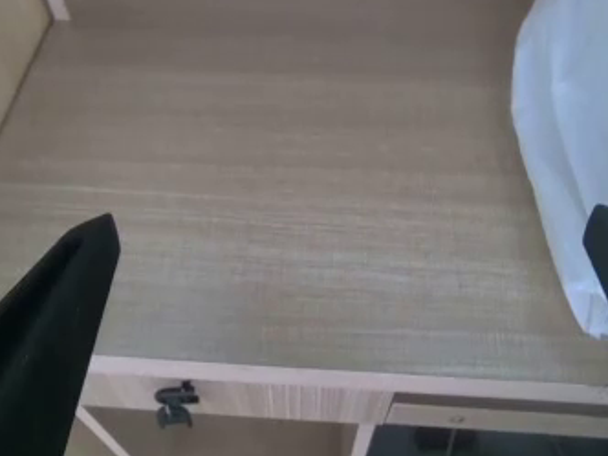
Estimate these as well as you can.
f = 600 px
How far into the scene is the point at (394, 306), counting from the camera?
15 in

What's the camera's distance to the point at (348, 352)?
14 in

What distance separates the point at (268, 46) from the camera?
21 in

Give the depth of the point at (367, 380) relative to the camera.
14 in

